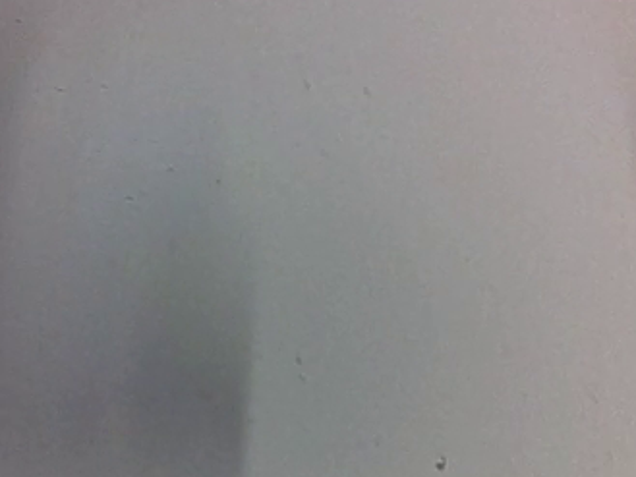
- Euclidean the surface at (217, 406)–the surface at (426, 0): 199 mm
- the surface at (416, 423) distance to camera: 221 mm
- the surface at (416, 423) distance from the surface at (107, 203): 129 mm
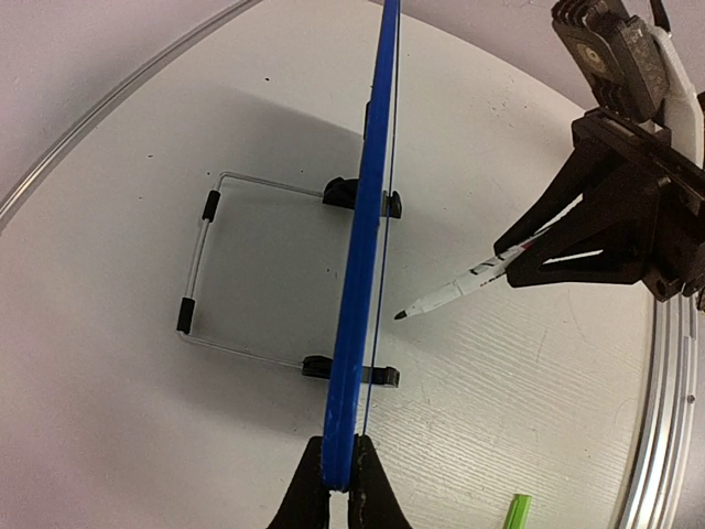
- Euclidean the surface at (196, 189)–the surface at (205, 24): 321 mm
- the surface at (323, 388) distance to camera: 276 mm
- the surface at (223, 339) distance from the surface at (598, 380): 365 mm
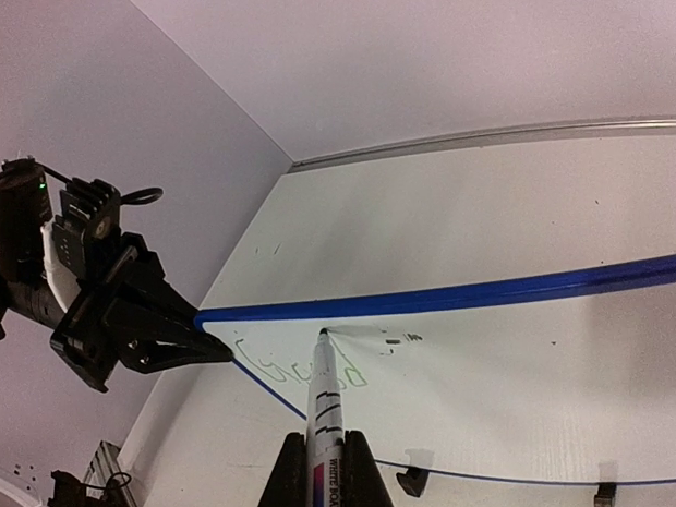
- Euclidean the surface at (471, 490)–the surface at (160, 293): 274 mm
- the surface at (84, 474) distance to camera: 550 mm
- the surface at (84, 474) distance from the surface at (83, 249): 716 mm
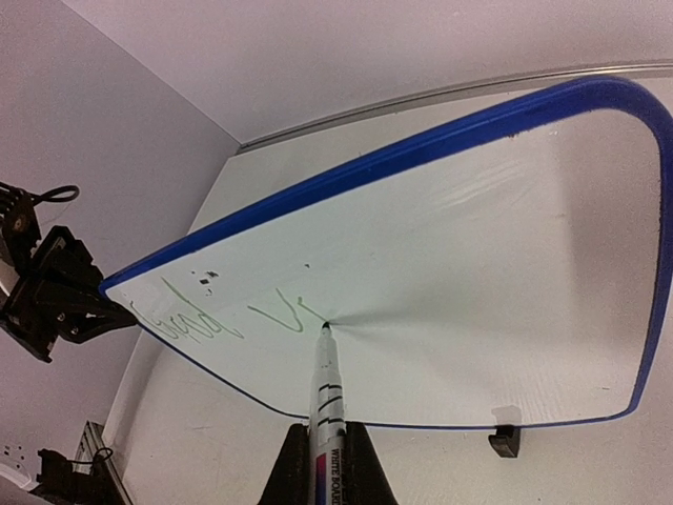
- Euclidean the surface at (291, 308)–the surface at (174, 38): 650 mm
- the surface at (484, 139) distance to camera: 67 mm
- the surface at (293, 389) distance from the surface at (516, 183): 219 mm
